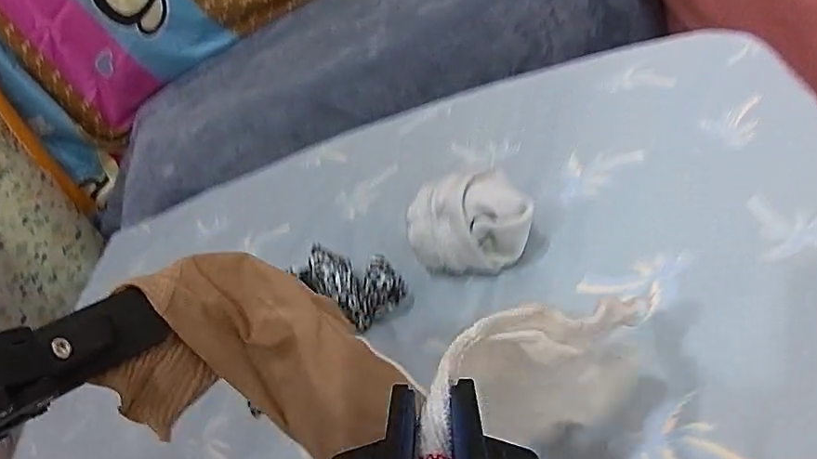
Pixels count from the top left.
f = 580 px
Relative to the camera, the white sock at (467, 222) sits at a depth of eleven inches.
